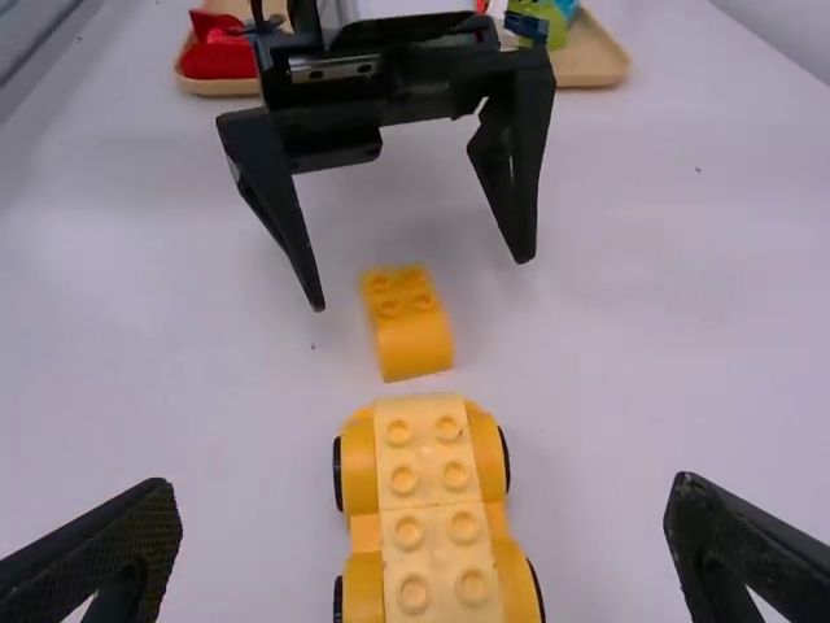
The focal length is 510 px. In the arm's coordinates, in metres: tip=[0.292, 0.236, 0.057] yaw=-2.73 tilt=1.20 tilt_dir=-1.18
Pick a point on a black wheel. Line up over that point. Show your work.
Black wheel: at (335, 453)
Where the gripper would land: (412, 586)
Offset right in the picture ≈ -0.026 m
Offset up in the picture ≈ 0.046 m
Picture right, in the arm's axes = (cos(yaw), sin(yaw)) = (cos(-2.73), sin(-2.73)) = (-0.916, -0.400)
Picture up, in the arm's axes = (-sin(yaw), cos(yaw)) = (0.400, -0.916)
Move = offset right · picture right + offset up · picture up = -0.026 · (-0.916, -0.400) + 0.046 · (0.400, -0.916) = (0.042, -0.032) m
Goal = tip + move = (0.292, 0.236) + (0.042, -0.032) = (0.334, 0.204) m
Length of the move = √(0.042² + (-0.032)²) = 0.053 m
Lined up before the move (within 0.02 m)? 0.053 ≥ 0.02, so no
